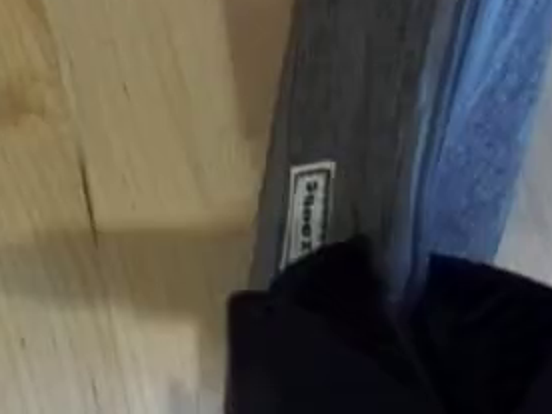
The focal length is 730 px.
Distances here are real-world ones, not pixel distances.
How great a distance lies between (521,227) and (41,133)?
0.182 metres

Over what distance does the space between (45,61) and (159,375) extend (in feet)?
0.417

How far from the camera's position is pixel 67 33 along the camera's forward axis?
0.278m

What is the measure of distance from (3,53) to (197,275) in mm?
114

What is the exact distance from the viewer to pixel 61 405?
257 mm

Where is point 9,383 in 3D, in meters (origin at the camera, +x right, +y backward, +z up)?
(-0.097, -0.257, -0.064)

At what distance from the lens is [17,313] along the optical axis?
0.855 ft

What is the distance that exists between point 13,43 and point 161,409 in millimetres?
150

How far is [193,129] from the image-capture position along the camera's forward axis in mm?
275

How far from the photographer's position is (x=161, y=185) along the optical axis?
27.1cm

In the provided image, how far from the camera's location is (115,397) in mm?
258

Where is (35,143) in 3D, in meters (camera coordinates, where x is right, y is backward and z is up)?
(-0.092, -0.270, 0.024)

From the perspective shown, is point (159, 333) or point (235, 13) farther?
point (235, 13)

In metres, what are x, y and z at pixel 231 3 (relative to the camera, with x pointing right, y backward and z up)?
(-0.018, -0.283, 0.079)

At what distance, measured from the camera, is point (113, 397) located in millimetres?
258

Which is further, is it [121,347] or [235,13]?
[235,13]

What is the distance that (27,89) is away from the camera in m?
0.273

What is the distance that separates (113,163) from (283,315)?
0.499 feet

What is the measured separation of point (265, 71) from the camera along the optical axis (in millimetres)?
280

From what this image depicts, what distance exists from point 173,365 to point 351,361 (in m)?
0.148
